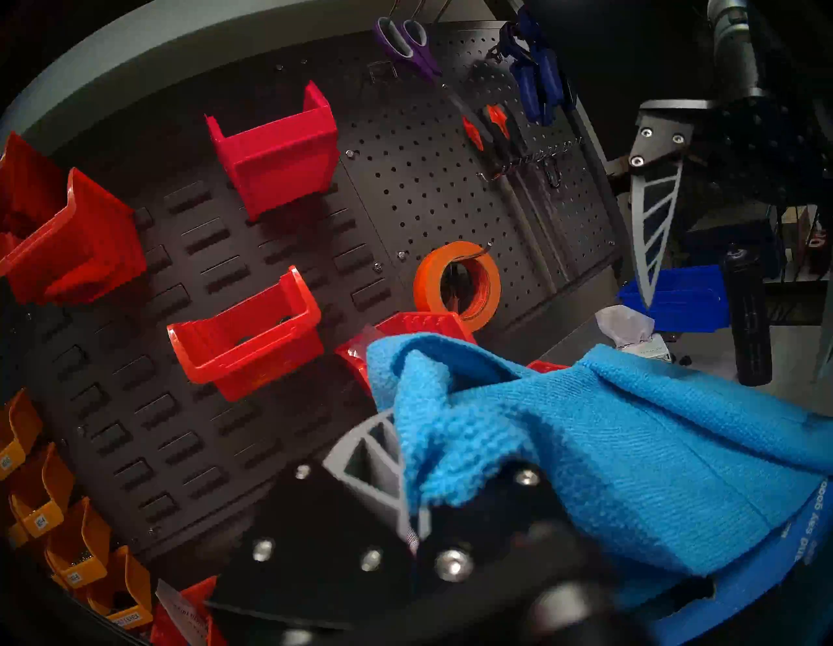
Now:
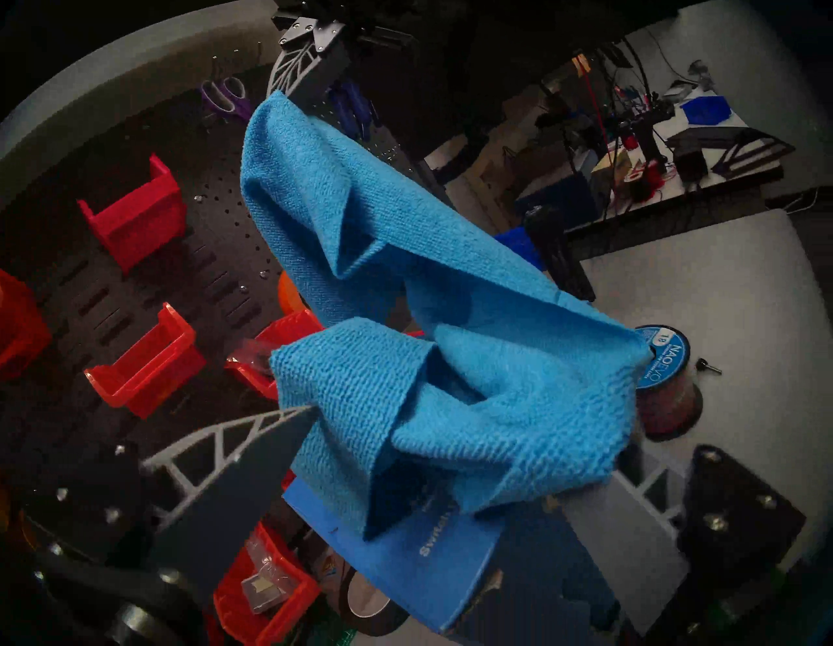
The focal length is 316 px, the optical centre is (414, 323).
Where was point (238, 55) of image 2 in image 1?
[411, 12]
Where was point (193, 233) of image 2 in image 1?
[337, 192]
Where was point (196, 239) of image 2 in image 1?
[338, 198]
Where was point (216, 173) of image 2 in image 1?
[374, 128]
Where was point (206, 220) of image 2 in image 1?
[354, 180]
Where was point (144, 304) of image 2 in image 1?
[266, 259]
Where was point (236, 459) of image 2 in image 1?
on the gripper
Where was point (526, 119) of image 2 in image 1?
hidden
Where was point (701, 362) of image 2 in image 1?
out of view
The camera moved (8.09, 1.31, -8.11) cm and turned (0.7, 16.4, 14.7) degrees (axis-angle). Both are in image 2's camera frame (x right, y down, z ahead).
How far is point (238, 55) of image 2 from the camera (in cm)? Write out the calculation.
Same point in image 1: (411, 12)
Lens distortion: too large to triangulate
Estimated depth ≈ 59.6 cm
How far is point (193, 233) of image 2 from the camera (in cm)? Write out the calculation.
Same point in image 1: (337, 192)
Lens distortion: too large to triangulate
Estimated depth ≈ 43.0 cm
